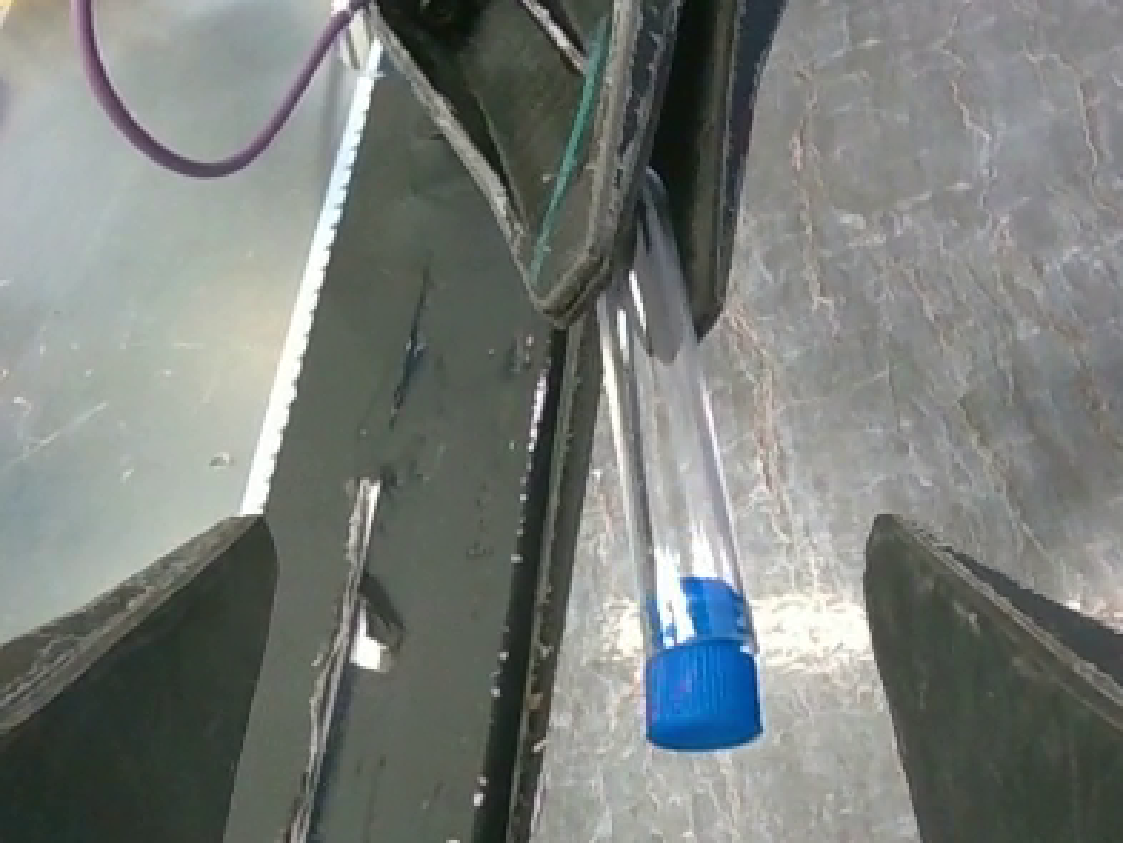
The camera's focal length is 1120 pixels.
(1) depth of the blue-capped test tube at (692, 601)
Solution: Around 4.8 in
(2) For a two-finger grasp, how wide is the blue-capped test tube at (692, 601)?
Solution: Around 0.5 in
